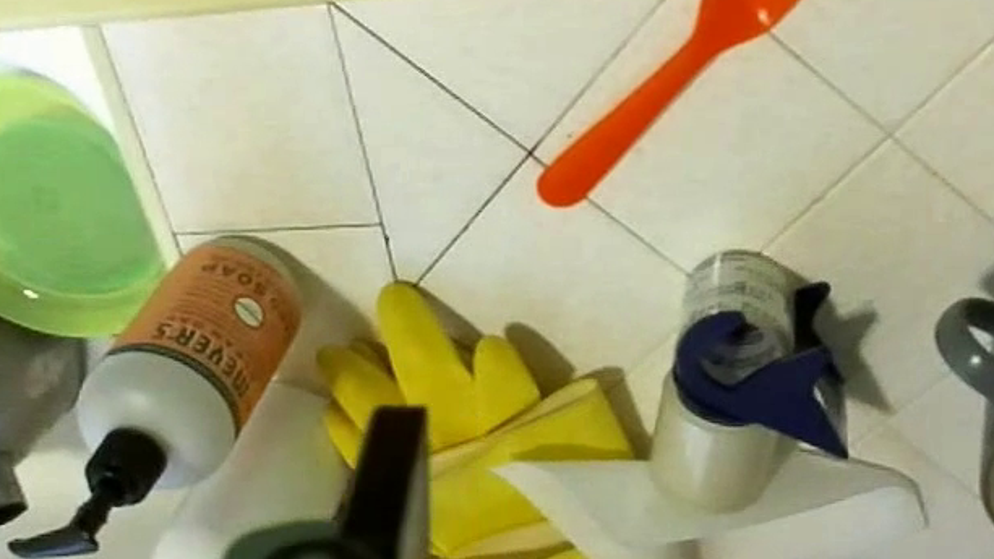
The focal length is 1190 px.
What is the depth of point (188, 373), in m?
0.490
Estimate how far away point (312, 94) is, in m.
0.523
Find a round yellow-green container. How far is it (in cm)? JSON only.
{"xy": [2, 177], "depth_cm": 72.8}
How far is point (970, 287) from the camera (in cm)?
52.2
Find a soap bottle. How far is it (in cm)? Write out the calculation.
Location: (175, 384)
Edge pixels: (92, 371), (227, 451)
Span in the image = √((227 - 92)² + (451 - 371)²) = 157 px
Actual span ≈ 6.5 cm
Distance from the camera = focal length × actual span / span in the image = 1190 × 6.5 / 157 = 49.3 cm
